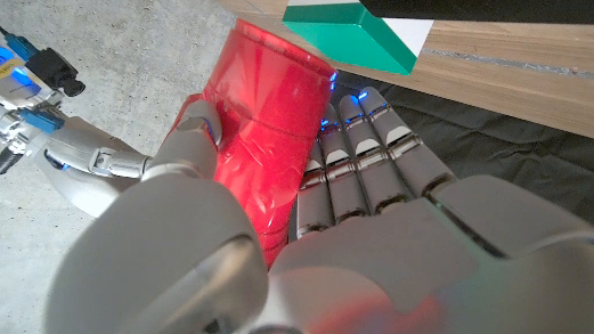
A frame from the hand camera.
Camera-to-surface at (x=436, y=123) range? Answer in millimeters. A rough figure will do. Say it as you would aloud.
six hundred fifty-nine millimetres
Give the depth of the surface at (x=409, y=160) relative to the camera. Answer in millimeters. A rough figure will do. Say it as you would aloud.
ninety-four millimetres
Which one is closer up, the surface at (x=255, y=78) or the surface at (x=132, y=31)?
the surface at (x=255, y=78)
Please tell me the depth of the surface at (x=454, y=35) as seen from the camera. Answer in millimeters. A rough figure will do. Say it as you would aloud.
three hundred thirty-two millimetres
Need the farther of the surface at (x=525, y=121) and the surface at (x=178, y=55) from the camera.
the surface at (x=178, y=55)
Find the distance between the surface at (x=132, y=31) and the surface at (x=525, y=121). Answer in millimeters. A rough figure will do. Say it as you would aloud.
one thousand twenty millimetres
